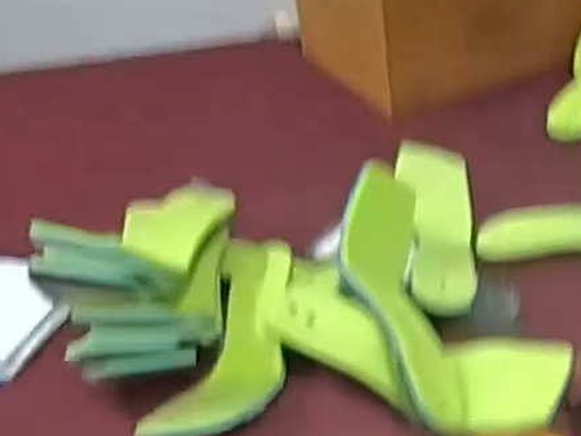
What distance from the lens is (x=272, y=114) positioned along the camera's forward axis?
122.6 cm

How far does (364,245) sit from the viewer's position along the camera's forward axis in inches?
24.83

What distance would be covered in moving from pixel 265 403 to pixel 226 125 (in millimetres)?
656

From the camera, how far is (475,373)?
1.914 ft

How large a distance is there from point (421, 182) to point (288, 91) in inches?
20.33

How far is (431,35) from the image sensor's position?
3.062 feet

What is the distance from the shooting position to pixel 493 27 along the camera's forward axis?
0.955 meters

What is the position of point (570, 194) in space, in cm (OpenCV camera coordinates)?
(29.4, -2.6, 79.5)

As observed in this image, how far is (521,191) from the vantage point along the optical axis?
32.00 inches

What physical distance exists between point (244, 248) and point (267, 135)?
0.488m

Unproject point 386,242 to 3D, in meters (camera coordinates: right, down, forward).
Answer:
(0.081, 0.021, 0.650)

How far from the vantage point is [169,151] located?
112.9cm

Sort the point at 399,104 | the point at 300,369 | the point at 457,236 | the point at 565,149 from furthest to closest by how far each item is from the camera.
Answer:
the point at 399,104
the point at 565,149
the point at 457,236
the point at 300,369

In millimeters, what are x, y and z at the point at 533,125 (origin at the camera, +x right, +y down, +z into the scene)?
(287, -110, 908)

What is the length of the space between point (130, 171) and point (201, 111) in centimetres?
14.6

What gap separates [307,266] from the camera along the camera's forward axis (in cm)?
73.6

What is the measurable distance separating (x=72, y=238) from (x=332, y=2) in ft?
2.081

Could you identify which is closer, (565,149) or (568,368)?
(568,368)

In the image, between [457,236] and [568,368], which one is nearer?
[568,368]

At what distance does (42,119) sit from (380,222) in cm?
52.8

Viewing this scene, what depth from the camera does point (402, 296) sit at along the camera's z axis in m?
0.619

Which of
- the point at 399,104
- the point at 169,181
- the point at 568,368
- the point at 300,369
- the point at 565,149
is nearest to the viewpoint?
the point at 568,368

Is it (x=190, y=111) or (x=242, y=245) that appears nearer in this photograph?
(x=242, y=245)
